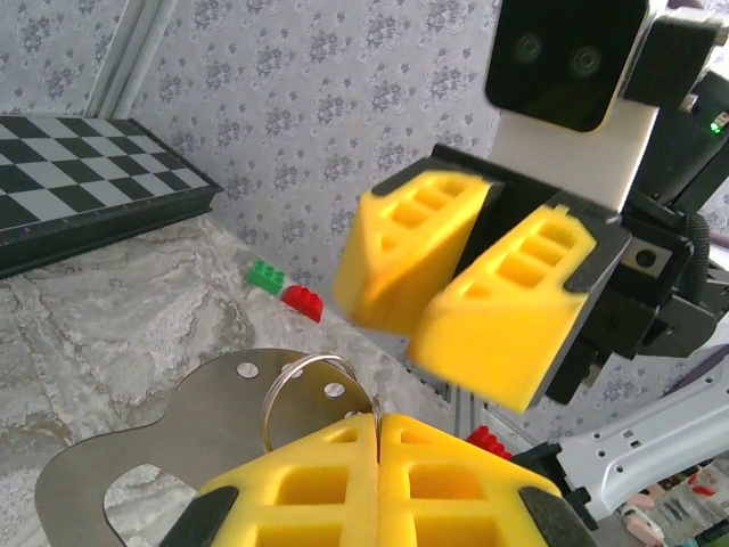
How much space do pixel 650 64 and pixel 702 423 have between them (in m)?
0.380

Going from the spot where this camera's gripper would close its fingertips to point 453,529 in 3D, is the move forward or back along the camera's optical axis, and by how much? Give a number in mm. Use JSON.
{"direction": "back", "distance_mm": 34}

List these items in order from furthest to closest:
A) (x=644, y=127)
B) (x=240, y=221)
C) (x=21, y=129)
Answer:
(x=240, y=221) → (x=21, y=129) → (x=644, y=127)

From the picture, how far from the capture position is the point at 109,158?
21.93 inches

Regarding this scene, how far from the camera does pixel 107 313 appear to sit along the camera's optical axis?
42.7 cm

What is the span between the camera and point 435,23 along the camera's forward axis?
24.08 inches

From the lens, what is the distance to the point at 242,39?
26.25 inches

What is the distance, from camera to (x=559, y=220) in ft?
0.420

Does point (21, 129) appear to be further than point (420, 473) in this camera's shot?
Yes

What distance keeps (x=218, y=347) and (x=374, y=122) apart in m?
0.396

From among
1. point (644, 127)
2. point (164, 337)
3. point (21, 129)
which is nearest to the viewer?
point (644, 127)

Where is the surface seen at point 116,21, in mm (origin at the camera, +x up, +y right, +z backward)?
(374, -374, -653)

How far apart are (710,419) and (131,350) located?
0.520 metres

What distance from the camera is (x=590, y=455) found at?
0.409 m

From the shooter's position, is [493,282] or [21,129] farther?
[21,129]

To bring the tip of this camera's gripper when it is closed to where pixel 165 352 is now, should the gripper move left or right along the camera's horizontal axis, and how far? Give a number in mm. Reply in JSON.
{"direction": "left", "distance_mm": 201}

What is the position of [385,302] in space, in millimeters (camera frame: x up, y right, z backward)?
(-7, 4, -109)

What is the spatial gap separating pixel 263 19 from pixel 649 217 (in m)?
0.635

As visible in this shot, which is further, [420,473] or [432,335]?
[432,335]

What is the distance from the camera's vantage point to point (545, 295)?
9.9cm

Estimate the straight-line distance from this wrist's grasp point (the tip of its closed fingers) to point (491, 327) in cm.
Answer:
3.4

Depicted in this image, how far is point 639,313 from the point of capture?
149 mm

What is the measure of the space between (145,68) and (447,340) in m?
0.793

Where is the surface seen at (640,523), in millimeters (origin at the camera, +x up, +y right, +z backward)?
(-409, 444, -726)

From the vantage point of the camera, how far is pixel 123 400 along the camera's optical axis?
1.216ft

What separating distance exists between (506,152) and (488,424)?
0.643m

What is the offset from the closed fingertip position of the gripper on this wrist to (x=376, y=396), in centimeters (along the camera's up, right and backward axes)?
(-12.6, 0.7, -50.0)
